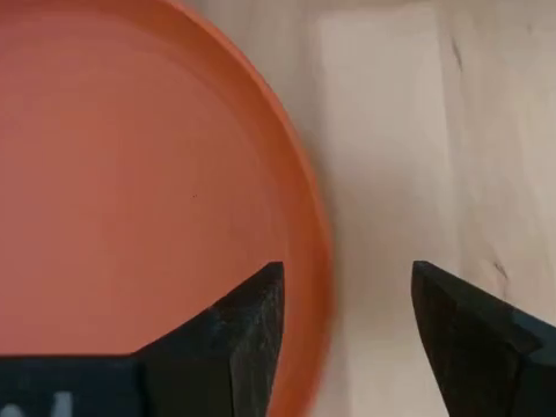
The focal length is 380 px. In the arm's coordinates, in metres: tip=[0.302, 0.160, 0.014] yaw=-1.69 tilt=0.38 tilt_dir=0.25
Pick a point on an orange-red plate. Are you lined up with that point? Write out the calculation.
Orange-red plate: at (101, 174)
Spot straight below the gripper: (357, 262)
Gap right in the image ≈ -0.089 m
Gap up in the image ≈ 0.031 m
Image right, in the arm's axes = (cos(yaw), sin(yaw)) = (cos(-1.69), sin(-1.69)) = (-0.119, -0.993)
Image up, in the arm's axes = (-sin(yaw), cos(yaw)) = (0.993, -0.119)
Move = gap right * image right + gap up * image up = -0.089 * (-0.119, -0.993) + 0.031 * (0.993, -0.119) = (0.041, 0.085) m
New position = tip + move = (0.302, 0.160) + (0.041, 0.085) = (0.343, 0.245) m
Distance to move = sqrt(0.041^2 + 0.085^2) = 0.094 m
Lined up (within 0.02 m)? 0.094 >= 0.02, so no
